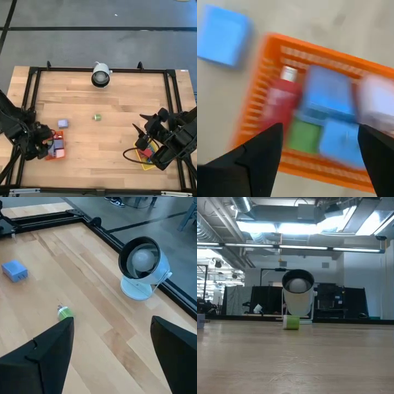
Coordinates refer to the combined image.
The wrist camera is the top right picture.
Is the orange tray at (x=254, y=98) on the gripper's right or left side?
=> Left!
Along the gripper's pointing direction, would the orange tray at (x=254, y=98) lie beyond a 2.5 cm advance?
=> yep
